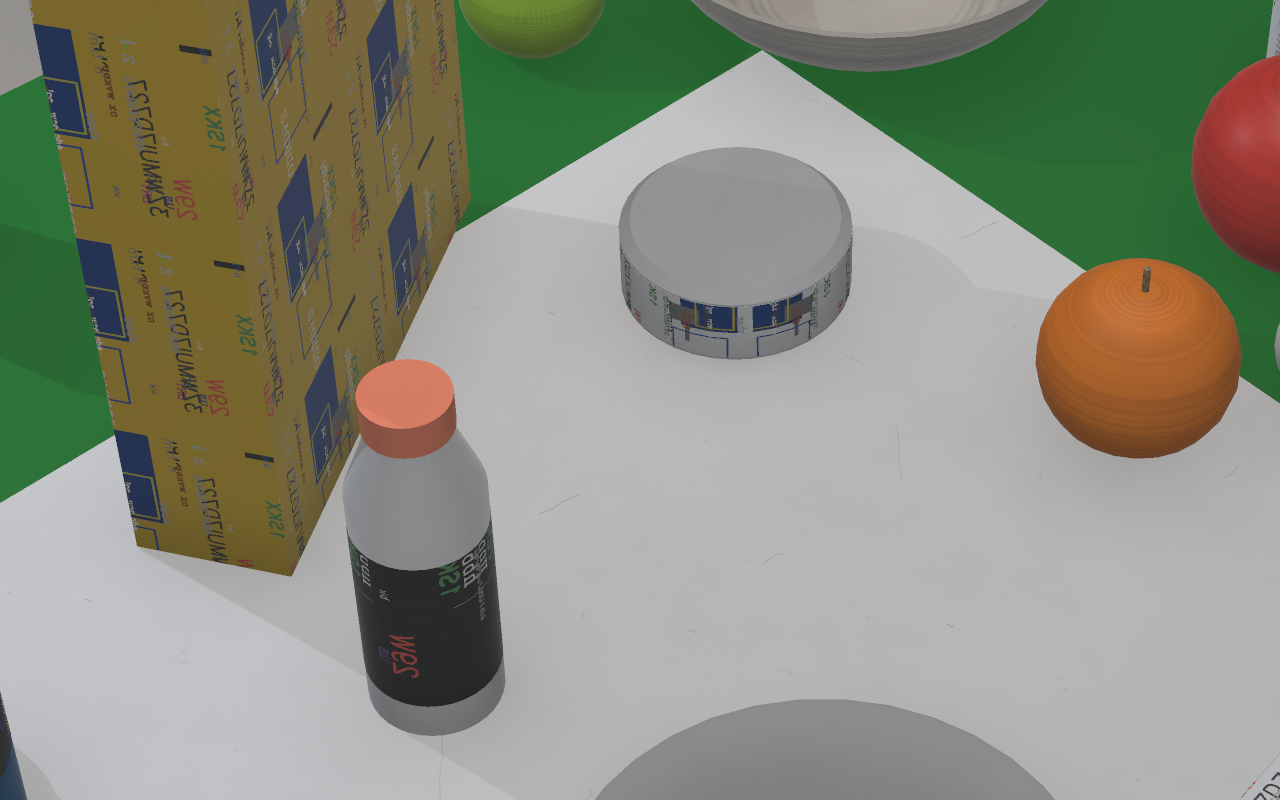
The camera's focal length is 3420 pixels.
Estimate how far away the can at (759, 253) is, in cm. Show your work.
Actual size ≈ 8.3 cm
Opposite edges: (620, 253), (851, 253)
Apparent size = 851 - 620 = 231 px
Depth = focal length * actual size / apparent size = 3420 * 8.3 / 231 = 122.9 cm
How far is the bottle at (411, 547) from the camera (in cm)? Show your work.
Actual size ≈ 4.5 cm
Opposite edges: (350, 554), (492, 540)
Apparent size = sqrt((492 - 350)^2 + (554 - 540)^2) = 143 px
Depth = focal length * actual size / apparent size = 3420 * 4.5 / 143 = 107.6 cm
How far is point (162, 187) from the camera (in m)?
1.052
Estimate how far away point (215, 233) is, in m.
1.060
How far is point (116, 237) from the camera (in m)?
1.074
